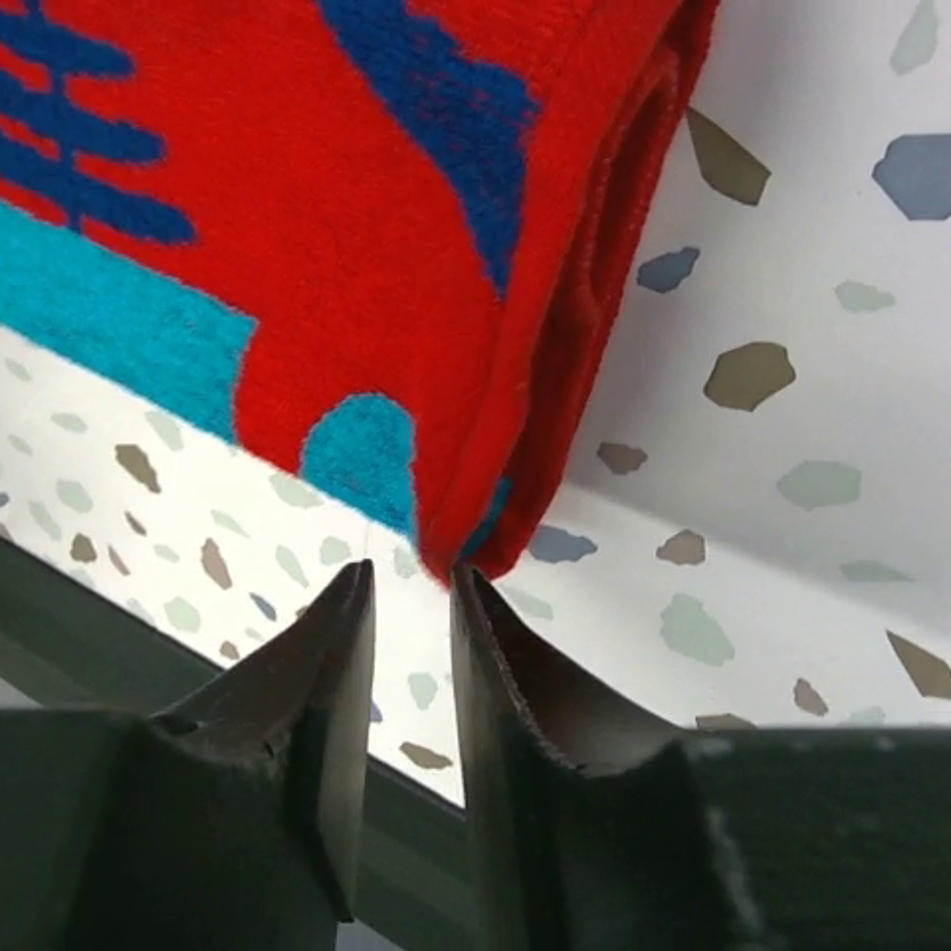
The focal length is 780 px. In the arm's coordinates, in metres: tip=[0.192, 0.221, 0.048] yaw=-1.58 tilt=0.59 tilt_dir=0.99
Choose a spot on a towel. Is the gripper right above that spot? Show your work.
Towel: at (333, 226)
Going straight down, the gripper lands at: (439, 549)
Gap right in the image ≈ -0.032 m
Gap up in the image ≈ 0.057 m
Image right, in the arm's axes = (cos(yaw), sin(yaw)) = (cos(-1.58), sin(-1.58)) = (-0.009, -1.000)
Image up, in the arm's axes = (-sin(yaw), cos(yaw)) = (1.000, -0.009)
Move = gap right * image right + gap up * image up = -0.032 * (-0.009, -1.000) + 0.057 * (1.000, -0.009) = (0.057, 0.031) m
New position = tip + move = (0.192, 0.221) + (0.057, 0.031) = (0.249, 0.252) m
Distance to move = sqrt(0.057^2 + 0.031^2) = 0.065 m
Lined up (within 0.02 m)? 0.065 >= 0.02, so no
